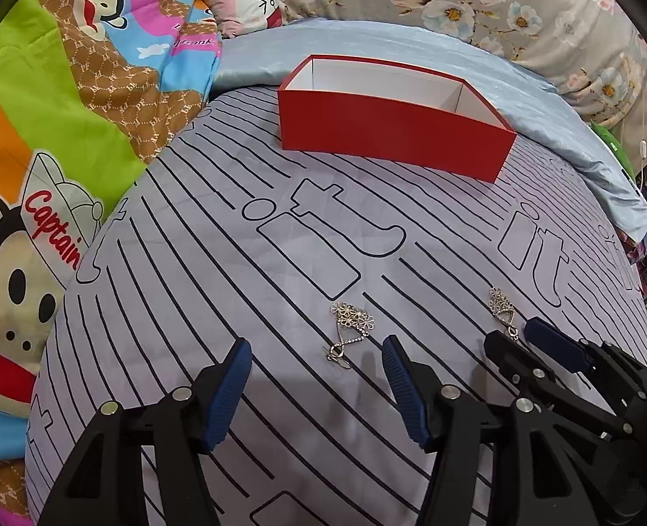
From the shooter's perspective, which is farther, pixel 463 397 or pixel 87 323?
pixel 87 323

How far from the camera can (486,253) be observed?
0.185 meters

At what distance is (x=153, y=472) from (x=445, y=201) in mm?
292

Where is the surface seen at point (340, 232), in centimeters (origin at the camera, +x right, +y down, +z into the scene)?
(1.2, -2.1, 18.9)

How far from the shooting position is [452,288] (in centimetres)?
16.8

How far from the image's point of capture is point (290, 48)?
16.69 inches

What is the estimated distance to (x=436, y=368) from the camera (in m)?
0.138

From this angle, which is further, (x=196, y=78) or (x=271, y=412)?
(x=196, y=78)

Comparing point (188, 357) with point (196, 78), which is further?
point (196, 78)

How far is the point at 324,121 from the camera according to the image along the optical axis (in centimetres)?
21.9

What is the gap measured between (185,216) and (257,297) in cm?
9.8

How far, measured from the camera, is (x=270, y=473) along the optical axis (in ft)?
0.339

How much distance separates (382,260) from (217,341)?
11.7 cm

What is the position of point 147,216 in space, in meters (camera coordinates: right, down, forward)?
(-0.151, -0.041, 0.194)

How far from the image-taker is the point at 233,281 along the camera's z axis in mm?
164

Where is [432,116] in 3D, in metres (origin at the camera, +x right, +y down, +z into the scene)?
(0.096, -0.128, 0.195)

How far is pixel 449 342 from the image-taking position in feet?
0.482

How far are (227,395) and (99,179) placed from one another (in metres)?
0.256

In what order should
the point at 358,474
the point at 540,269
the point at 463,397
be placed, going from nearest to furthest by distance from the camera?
the point at 463,397 < the point at 358,474 < the point at 540,269

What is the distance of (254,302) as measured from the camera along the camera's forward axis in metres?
0.157

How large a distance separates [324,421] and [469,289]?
12.9 cm

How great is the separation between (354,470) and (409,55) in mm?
701

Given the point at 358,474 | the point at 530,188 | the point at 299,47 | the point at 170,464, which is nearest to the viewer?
the point at 170,464
